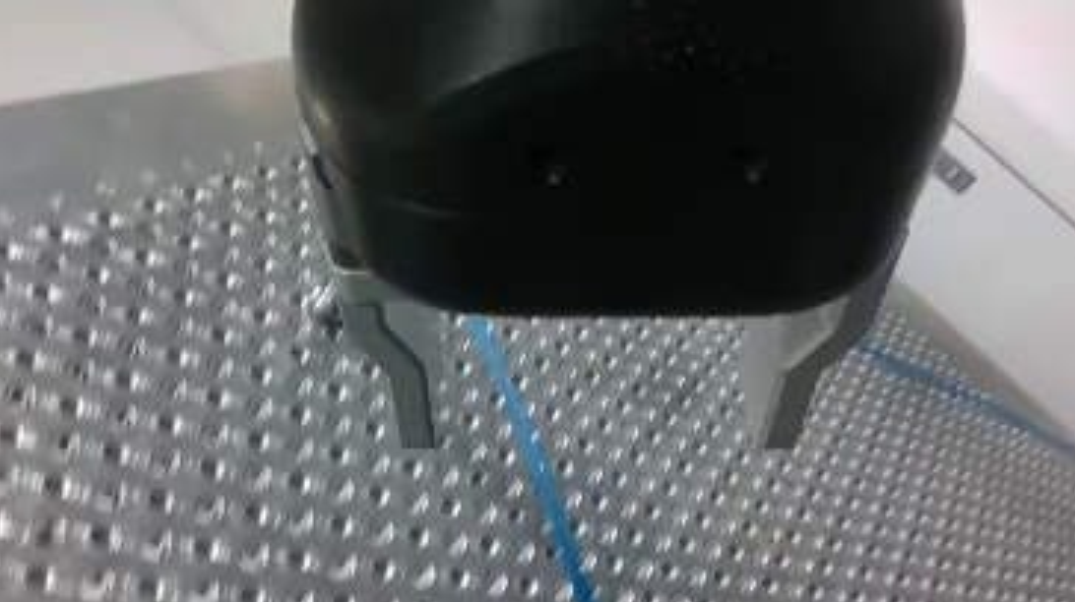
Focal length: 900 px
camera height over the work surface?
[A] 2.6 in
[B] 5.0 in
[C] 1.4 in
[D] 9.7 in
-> D
